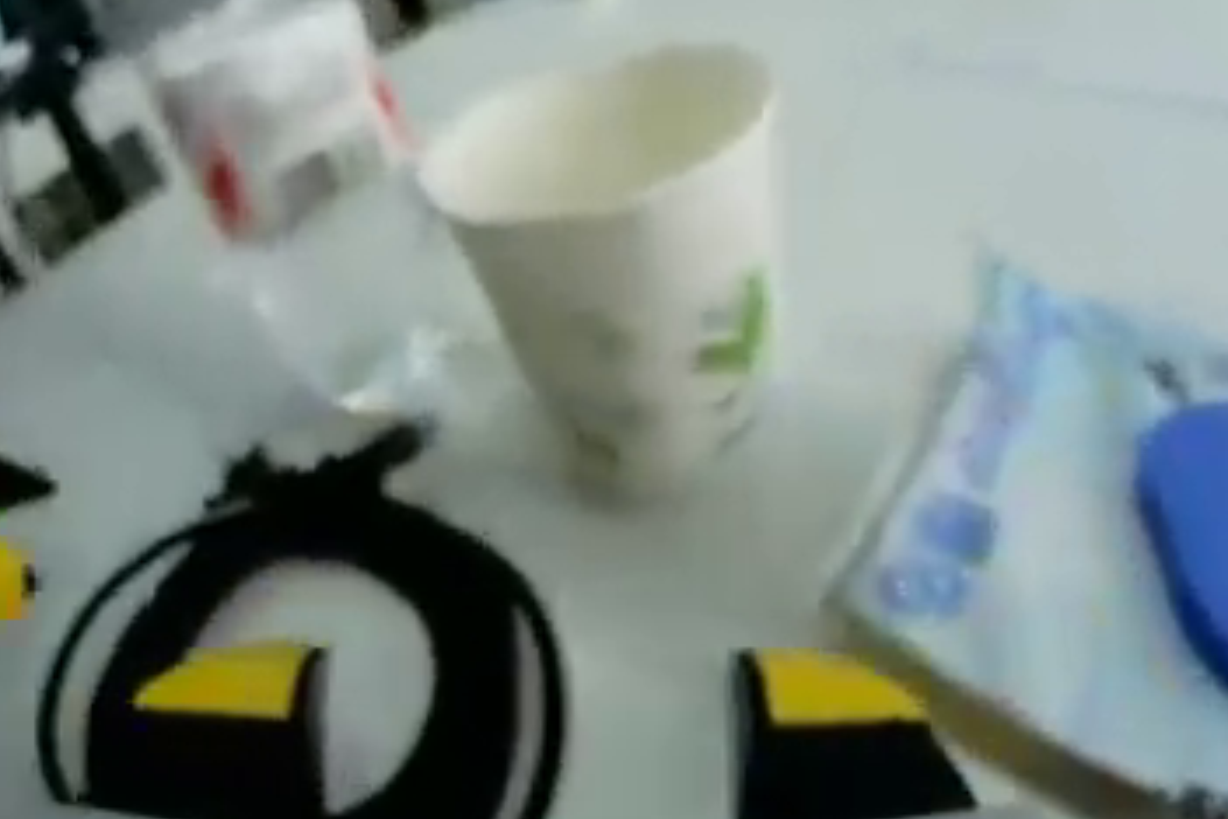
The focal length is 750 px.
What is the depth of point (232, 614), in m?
0.164
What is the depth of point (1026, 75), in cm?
27.3
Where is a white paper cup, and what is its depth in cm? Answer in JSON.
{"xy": [610, 278], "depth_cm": 11.4}
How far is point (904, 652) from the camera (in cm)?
10.2
